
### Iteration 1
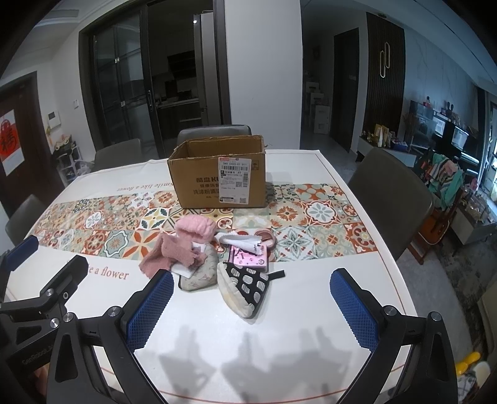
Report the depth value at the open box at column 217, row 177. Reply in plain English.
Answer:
The depth is 43.7 centimetres.
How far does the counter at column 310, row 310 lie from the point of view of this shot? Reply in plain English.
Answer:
Roughly 28.2 centimetres from the viewpoint.

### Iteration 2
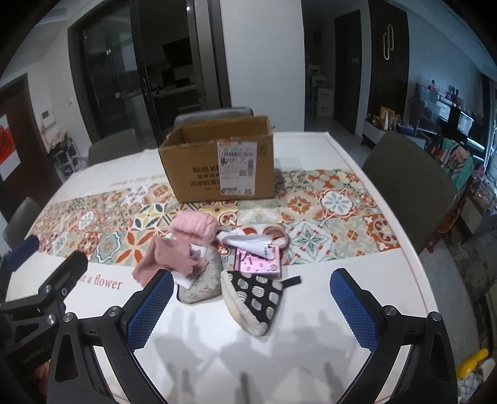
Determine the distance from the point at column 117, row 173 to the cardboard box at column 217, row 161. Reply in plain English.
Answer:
Approximately 54.7 centimetres.
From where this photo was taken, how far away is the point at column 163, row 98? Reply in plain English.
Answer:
Around 277.7 centimetres.
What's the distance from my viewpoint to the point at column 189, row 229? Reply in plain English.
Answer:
That's 31.9 centimetres.
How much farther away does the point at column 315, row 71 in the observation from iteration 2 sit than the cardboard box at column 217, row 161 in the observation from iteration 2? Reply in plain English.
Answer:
That's about 253.3 centimetres.

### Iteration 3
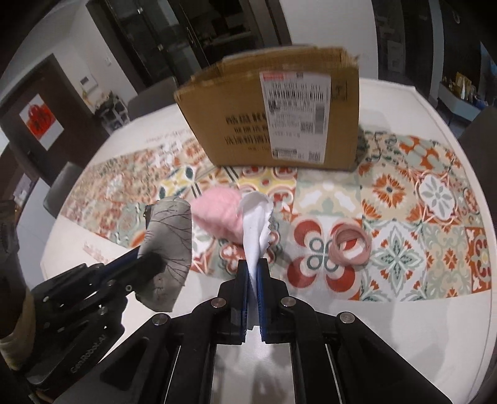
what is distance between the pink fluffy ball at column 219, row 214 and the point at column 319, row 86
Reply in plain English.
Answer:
Just about 17.3 centimetres.
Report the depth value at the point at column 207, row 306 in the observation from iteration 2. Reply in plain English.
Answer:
Approximately 26.3 centimetres.
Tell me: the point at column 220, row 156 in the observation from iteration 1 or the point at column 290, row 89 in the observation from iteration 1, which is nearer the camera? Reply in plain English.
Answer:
Should be the point at column 220, row 156 in the observation from iteration 1.
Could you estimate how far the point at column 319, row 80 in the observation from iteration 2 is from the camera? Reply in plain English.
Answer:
I'd estimate 280.2 centimetres.
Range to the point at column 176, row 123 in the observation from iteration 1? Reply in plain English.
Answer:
Looks like 314.0 centimetres.
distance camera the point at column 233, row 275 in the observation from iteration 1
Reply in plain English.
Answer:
29.5 centimetres, roughly.
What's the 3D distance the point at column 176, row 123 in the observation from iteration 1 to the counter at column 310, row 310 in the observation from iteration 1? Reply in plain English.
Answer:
374.9 centimetres or so.
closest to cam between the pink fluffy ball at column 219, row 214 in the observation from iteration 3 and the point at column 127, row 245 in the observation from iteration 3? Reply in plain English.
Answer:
The pink fluffy ball at column 219, row 214 in the observation from iteration 3, I think.
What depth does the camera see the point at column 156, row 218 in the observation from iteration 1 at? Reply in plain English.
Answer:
Depth: 48.1 centimetres.
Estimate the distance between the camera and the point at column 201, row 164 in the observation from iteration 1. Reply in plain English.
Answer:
The depth is 41.6 centimetres.
